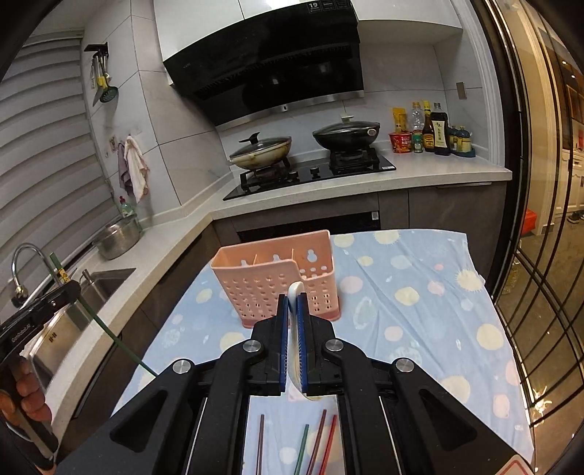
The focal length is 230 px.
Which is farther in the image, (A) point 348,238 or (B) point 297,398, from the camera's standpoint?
(A) point 348,238

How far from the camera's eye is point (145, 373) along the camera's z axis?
33.2 cm

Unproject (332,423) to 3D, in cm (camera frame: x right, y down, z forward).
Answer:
(5.0, 22.6, 22.0)

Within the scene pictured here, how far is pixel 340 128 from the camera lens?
86.8 cm

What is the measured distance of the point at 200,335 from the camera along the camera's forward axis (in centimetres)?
40.5

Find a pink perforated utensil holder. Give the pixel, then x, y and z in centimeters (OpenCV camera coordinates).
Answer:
(277, 281), at (-2.3, 5.3, 32.8)

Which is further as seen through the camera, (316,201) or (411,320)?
(316,201)

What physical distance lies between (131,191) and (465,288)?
1.29m

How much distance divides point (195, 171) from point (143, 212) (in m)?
0.35

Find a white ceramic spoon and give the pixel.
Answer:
(294,292)

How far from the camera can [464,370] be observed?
0.21 meters

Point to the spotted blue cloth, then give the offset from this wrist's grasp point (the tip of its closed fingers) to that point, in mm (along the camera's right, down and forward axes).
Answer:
(419, 292), offset (232, 51, 238)

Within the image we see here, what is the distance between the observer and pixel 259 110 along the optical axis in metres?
1.11

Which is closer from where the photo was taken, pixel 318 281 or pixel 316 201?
pixel 318 281

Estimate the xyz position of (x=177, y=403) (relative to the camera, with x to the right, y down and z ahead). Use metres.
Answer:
(-0.031, 0.042, 0.043)

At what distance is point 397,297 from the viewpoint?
374 mm

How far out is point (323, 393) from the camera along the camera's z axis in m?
0.06

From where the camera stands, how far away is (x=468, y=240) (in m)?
0.79

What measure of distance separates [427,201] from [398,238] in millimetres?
376

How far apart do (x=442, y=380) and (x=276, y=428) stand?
235 millimetres
